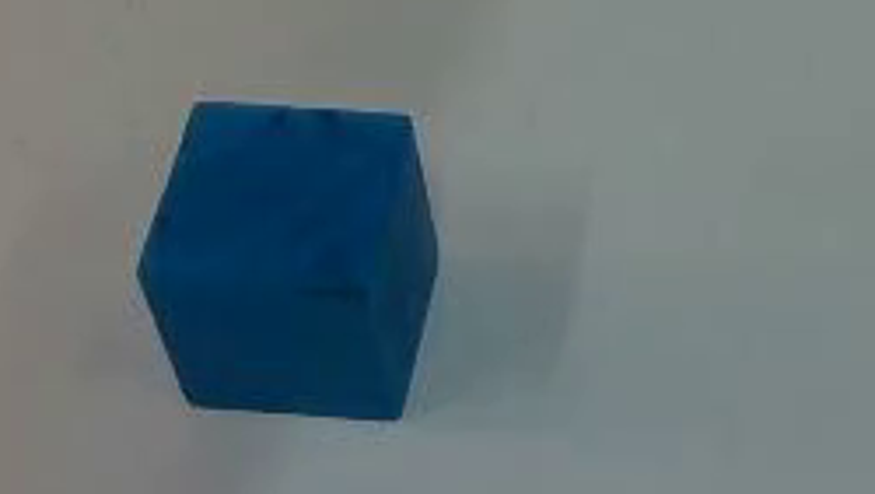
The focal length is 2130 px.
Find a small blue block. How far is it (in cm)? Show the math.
Position in the image: (288, 261)
Endpoints: (276, 413), (299, 109)
Span in pixels = sqrt((299 - 276)**2 + (413 - 109)**2) = 305 px
True span ~ 6.7 cm
Distance from the camera = focal length * true span / span in pixels = 2130 * 6.7 / 305 = 46.8 cm
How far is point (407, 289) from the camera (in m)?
0.47
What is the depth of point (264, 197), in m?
0.45
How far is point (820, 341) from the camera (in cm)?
48.0
